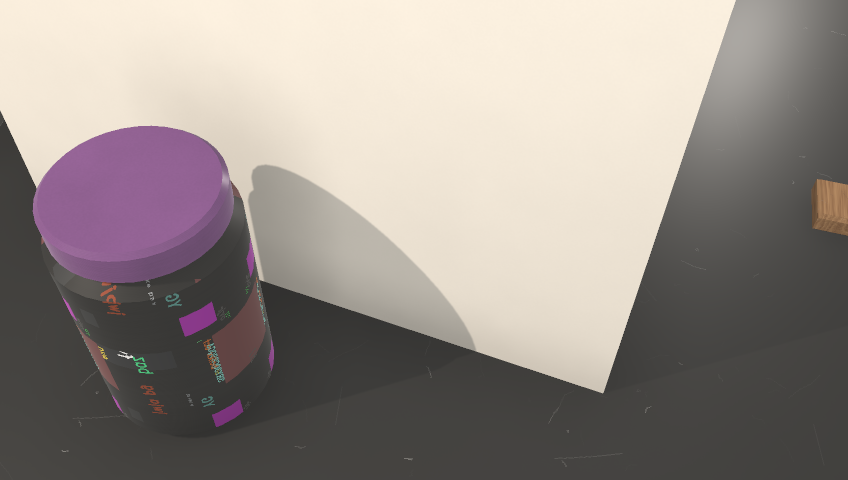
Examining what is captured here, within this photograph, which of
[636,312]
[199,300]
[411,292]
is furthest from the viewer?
[636,312]

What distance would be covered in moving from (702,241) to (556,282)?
0.139 metres

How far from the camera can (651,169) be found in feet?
0.896

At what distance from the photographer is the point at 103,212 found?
28.1 cm

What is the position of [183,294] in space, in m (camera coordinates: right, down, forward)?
(-0.083, 0.019, 0.286)

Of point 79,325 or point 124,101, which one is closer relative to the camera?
point 79,325

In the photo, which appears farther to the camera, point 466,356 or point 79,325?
point 466,356

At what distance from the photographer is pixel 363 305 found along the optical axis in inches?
15.50

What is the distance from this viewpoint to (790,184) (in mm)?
463

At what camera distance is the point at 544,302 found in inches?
13.48

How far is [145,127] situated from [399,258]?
116 mm

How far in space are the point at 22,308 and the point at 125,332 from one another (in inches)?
5.34

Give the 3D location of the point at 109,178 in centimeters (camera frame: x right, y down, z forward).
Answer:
(-11.0, -2.1, 29.1)

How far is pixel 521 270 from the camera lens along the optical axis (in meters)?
0.333

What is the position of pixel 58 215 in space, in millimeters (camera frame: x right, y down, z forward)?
(-122, -8, 279)

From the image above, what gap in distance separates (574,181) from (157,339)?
0.518ft

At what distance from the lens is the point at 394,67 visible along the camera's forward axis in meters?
0.283

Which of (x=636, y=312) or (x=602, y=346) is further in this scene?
(x=636, y=312)

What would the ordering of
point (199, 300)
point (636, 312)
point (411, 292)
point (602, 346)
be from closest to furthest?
1. point (199, 300)
2. point (602, 346)
3. point (411, 292)
4. point (636, 312)

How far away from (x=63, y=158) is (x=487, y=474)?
0.206m

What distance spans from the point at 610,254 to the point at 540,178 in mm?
41

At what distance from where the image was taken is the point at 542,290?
337mm

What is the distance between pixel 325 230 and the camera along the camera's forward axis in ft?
1.191
